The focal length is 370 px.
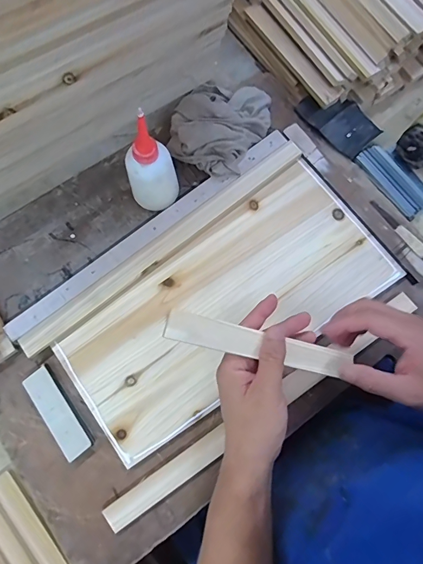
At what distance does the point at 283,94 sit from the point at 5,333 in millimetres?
526

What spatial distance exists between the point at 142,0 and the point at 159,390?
0.427 metres

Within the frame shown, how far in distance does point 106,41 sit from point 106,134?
0.546ft

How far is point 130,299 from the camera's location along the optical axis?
1.547 ft

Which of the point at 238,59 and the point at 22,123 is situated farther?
the point at 238,59

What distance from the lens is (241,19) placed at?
576mm

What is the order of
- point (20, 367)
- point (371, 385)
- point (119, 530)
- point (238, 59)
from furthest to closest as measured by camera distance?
1. point (238, 59)
2. point (20, 367)
3. point (119, 530)
4. point (371, 385)

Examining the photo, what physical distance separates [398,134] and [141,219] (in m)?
0.409

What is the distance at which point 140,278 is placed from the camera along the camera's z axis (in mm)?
478

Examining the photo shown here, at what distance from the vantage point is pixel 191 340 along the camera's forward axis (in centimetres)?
33.1

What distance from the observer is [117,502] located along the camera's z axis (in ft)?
1.384

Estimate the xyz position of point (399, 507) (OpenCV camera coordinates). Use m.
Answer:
(0.142, 0.170, 0.277)

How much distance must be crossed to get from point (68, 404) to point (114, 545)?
6.45 inches

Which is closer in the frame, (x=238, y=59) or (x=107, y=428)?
(x=107, y=428)

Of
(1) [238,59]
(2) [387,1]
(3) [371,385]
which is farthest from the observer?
(1) [238,59]

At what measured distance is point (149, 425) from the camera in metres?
0.434

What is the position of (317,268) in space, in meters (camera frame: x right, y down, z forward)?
(0.144, -0.019, 0.500)

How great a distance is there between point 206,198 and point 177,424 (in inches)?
11.65

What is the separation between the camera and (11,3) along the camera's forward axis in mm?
319

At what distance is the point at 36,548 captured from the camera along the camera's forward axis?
1.337 feet

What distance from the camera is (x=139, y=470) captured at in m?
0.434

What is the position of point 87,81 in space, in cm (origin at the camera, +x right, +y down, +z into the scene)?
(-14.4, -23.2, 42.4)

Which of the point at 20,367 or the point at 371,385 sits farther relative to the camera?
the point at 20,367
